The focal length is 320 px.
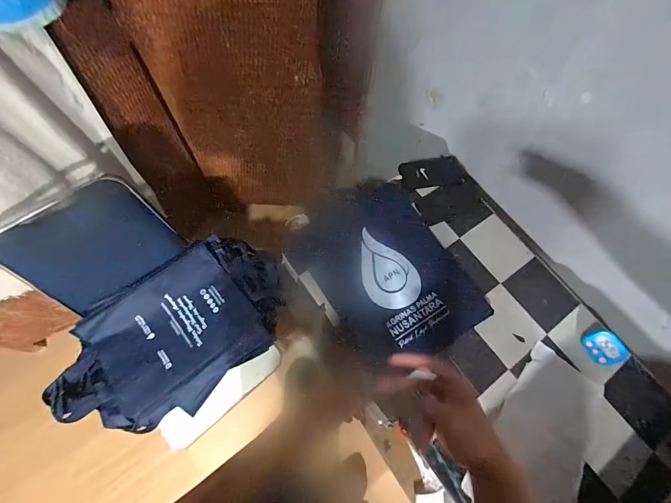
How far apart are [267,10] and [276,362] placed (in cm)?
113.6

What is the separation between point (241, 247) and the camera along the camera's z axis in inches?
42.79

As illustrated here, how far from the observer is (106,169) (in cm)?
93.1

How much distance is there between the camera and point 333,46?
44.11 inches

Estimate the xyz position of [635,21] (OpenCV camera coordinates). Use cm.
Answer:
(46.9, -36.0, 49.8)

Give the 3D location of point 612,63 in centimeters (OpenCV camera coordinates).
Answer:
(47.1, -31.9, 54.2)

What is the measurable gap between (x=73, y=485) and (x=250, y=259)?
144.4 cm

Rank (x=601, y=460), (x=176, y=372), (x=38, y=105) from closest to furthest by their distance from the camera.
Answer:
1. (x=601, y=460)
2. (x=38, y=105)
3. (x=176, y=372)

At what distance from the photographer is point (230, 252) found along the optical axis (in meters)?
1.049

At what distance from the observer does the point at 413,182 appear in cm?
83.6

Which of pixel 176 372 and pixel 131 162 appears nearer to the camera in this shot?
pixel 176 372

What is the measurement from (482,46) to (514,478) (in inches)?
33.56

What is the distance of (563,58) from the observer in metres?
0.592

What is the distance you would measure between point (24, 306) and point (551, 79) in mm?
1677

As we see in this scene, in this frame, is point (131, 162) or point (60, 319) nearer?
point (131, 162)

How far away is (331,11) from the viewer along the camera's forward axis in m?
1.051

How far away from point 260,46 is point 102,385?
1.155 metres

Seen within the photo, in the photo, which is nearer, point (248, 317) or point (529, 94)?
point (529, 94)

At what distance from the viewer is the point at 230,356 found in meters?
0.946

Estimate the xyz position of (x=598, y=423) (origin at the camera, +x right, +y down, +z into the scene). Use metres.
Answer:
(0.526, 0.344, 0.639)

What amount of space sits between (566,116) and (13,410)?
222.2 cm

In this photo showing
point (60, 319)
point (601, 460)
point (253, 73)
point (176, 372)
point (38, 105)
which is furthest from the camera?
point (60, 319)

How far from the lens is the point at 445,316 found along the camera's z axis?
696 millimetres
